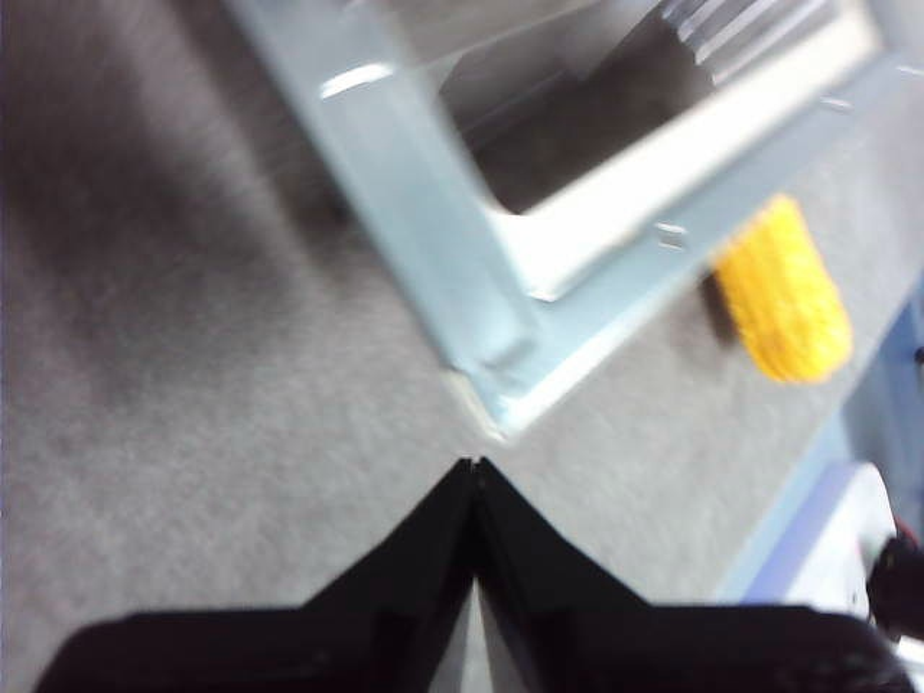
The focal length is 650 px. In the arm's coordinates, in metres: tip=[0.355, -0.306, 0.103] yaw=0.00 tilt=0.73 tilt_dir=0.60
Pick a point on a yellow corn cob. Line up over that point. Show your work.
Yellow corn cob: at (777, 288)
Going straight down, the gripper lands at: (304, 458)
Error right in the image ≈ 0.204 m
Error up in the image ≈ 0.060 m
Image right, in the arm's axes = (cos(yaw), sin(yaw)) = (cos(0.00), sin(0.00)) = (1.000, 0.000)
Image up, in the arm's axes = (-sin(yaw), cos(yaw)) = (0.000, 1.000)
Move = error right × image right + error up × image up = 0.204 × (1.000, 0.000) + 0.060 × (0.000, 1.000) = (0.204, 0.060) m
New position = tip + move = (0.355, -0.306) + (0.204, 0.060) = (0.559, -0.246) m
Length of the move = √(0.204² + 0.060²) = 0.213 m
Lined up to begin with (within 0.02 m)? 0.213 ≥ 0.02, so no
